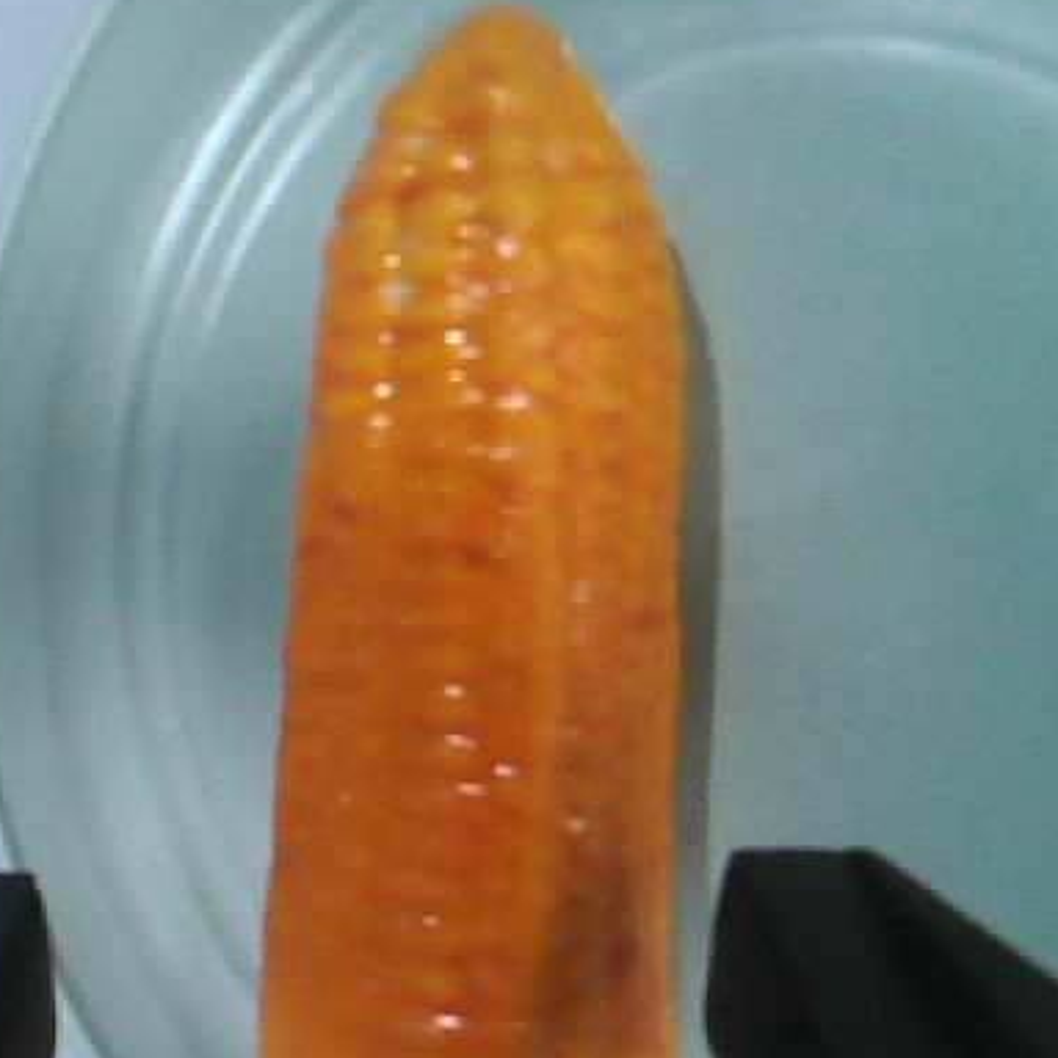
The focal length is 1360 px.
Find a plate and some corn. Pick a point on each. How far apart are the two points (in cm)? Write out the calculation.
Plate: at (948, 189), depth ≈ 14.2 cm
Corn: at (470, 1009), depth ≈ 12.9 cm
Gap in the image plane ≈ 9.6 cm
Depth gap = 14.2 − 12.9 = 1.3 cm
Distance = √(gap in the image plane² + depth gap²) = √(9.6² + 1.3²) = 9.7 cm
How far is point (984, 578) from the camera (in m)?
0.143
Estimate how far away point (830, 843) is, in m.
0.152
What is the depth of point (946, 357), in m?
0.144
